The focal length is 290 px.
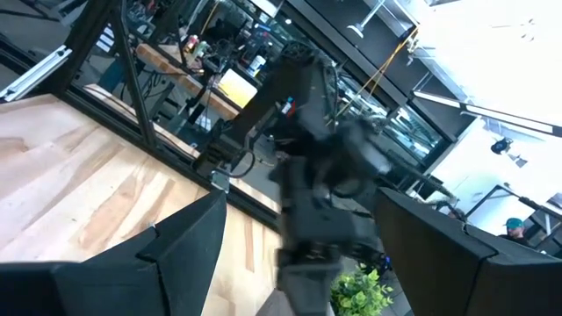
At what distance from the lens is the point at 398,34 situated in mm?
3960

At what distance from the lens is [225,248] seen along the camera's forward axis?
573 millimetres

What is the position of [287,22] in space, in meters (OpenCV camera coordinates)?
(0.107, -1.770, 3.765)

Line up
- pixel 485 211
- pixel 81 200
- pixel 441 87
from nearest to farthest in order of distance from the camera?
pixel 81 200
pixel 485 211
pixel 441 87

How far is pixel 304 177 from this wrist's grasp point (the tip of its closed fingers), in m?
0.228

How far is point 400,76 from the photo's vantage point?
4143 mm

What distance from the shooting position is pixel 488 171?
12.746 ft

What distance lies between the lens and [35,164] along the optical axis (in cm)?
42.7

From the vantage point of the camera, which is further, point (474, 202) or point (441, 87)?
point (441, 87)

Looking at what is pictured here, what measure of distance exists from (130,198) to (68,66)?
323mm

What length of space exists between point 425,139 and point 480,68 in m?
1.188

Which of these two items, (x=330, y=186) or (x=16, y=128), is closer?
(x=330, y=186)

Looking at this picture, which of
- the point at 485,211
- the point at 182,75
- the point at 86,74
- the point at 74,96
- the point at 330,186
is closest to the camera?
the point at 330,186

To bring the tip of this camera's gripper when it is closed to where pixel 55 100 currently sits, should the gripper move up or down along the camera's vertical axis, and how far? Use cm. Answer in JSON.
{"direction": "up", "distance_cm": 13.5}

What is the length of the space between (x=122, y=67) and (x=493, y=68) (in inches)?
170.43

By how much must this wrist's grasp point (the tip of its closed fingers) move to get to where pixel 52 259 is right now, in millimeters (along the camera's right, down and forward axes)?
(-280, 104, 225)

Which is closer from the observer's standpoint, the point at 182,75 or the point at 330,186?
the point at 330,186

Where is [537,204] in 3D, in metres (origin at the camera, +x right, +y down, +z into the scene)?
(3.050, 0.566, 3.332)

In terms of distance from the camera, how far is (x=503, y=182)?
372.3 cm

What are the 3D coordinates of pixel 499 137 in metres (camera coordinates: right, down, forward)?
(3.137, -0.268, 4.032)

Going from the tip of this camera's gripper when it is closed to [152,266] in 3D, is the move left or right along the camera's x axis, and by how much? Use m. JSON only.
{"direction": "left", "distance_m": 0.036}

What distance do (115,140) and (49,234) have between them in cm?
30.6

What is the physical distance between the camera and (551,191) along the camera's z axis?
3.381 m

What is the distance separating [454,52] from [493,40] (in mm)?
563

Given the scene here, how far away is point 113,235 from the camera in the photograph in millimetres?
420

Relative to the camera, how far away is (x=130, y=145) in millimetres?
647

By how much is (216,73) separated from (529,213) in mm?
3880
